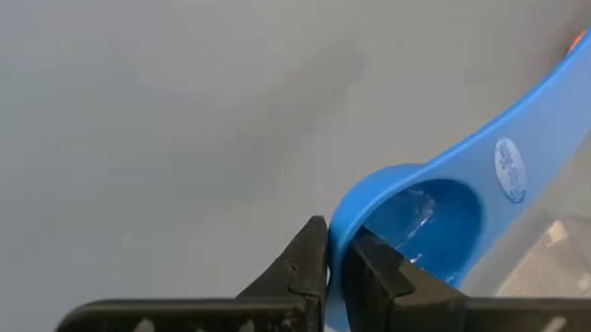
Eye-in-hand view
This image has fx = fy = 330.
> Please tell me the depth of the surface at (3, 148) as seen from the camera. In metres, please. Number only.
0.174
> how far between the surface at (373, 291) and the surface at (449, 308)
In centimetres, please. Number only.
2.8
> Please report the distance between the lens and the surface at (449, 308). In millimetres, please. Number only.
38
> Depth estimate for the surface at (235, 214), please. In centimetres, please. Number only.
21.9
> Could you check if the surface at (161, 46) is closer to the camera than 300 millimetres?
yes
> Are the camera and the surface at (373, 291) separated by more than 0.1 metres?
no
